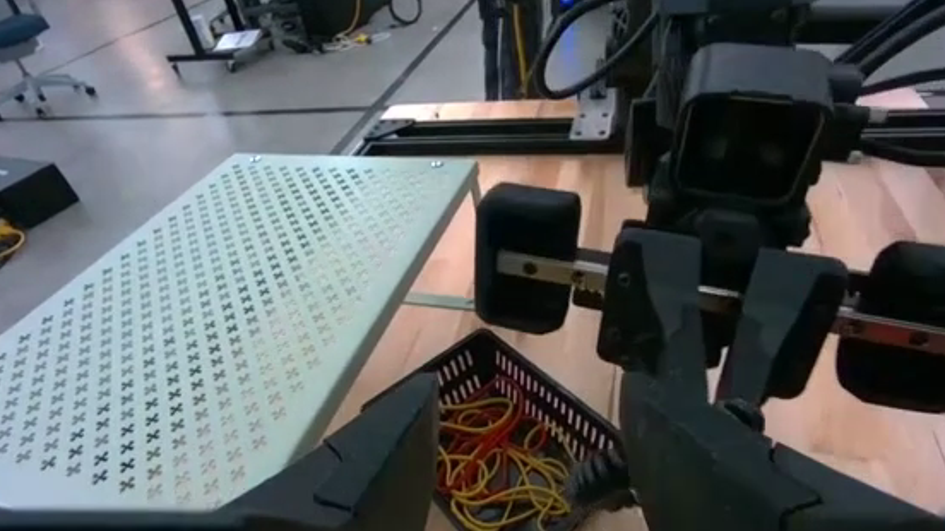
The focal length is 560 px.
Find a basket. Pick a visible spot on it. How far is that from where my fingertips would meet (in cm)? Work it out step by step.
Where the fingertips would meet: at (533, 393), depth ≈ 11.0 cm
Basket: at (512, 471), depth ≈ 38.7 cm
Forward = object depth − fingertip depth = 38.7 − 11.0 = 27.7 cm
Right of the fingertips ≈ 1.1 cm
Down from the fingertips ≈ 10.4 cm
Straight-line distance = √(forward² + right² + down²) = √(27.7² + 1.1² + 10.4²) = 29.6 cm
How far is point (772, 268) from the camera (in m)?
0.19
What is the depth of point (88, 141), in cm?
348.5
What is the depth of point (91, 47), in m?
5.00
